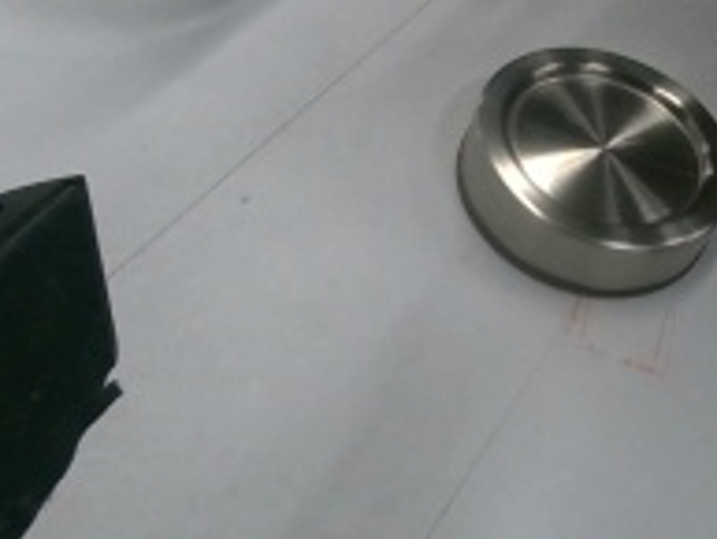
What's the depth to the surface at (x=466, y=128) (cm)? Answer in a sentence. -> Relative to the camera, the surface at (x=466, y=128) sits at a depth of 23.0 centimeters.
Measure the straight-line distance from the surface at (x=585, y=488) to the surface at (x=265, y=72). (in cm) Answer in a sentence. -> The vector from the surface at (x=585, y=488) to the surface at (x=265, y=72) has a length of 14.3 centimeters.
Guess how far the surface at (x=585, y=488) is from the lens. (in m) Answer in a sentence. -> The surface at (x=585, y=488) appears at a camera distance of 0.171 meters.
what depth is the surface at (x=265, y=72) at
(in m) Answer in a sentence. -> In camera coordinates, the surface at (x=265, y=72) has a depth of 0.234 meters.
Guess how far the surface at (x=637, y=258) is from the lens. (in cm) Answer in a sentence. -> Along the camera's viewing axis, the surface at (x=637, y=258) is 19.0 centimeters out.
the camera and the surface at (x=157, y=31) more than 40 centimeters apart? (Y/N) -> N
